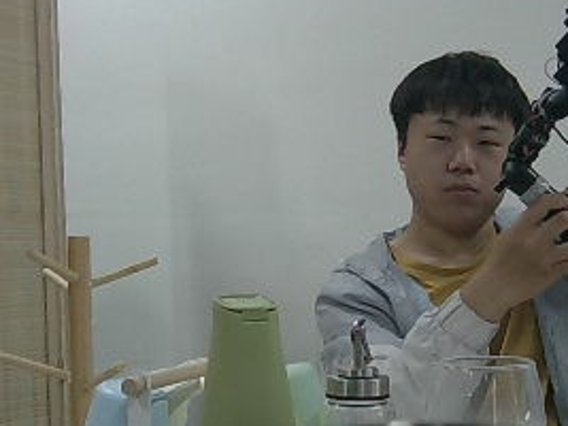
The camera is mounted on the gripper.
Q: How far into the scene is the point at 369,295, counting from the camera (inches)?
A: 59.4in.
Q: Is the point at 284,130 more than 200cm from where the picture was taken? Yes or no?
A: Yes.
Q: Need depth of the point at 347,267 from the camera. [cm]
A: 158.0cm.
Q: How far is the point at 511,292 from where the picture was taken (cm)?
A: 123.1cm.
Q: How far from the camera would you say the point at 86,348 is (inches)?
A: 42.3in.
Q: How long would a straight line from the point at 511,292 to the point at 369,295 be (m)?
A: 0.321m.
